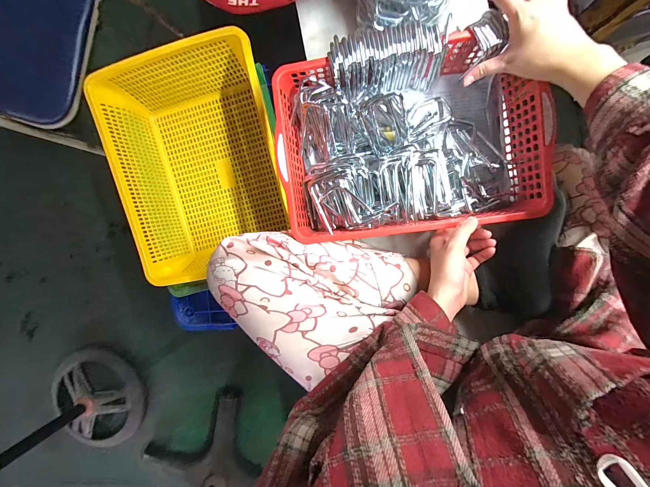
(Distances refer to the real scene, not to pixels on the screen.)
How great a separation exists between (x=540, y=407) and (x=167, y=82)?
723 mm

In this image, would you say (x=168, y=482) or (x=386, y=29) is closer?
(x=386, y=29)

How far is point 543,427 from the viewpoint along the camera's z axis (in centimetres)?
21.6

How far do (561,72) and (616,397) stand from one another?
0.34 meters

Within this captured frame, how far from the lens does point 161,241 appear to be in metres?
0.55

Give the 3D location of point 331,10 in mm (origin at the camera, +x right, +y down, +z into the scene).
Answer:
(12, -394, 479)

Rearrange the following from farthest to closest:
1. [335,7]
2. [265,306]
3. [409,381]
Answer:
1. [335,7]
2. [265,306]
3. [409,381]

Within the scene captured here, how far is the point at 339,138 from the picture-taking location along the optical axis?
1.558 feet

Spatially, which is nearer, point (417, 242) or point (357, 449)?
point (357, 449)

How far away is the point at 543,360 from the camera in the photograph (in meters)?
0.24

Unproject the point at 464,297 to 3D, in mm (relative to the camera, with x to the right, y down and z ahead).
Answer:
(188, 72, 381)

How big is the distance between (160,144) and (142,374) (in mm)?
1057

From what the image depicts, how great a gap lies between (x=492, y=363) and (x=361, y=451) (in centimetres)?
17.2

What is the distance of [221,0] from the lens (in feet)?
1.34

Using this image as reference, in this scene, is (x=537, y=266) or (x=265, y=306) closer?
(x=265, y=306)

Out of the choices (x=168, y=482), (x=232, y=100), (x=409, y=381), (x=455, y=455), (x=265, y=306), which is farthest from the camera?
(x=168, y=482)

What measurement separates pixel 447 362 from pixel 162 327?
4.302ft

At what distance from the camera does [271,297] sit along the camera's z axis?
380 mm

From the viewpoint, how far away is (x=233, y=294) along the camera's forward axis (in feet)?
1.27

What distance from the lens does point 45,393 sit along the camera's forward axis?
1.86 meters

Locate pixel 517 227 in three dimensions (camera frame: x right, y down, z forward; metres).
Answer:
(0.287, -0.024, 0.422)

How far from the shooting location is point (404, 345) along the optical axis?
0.30m
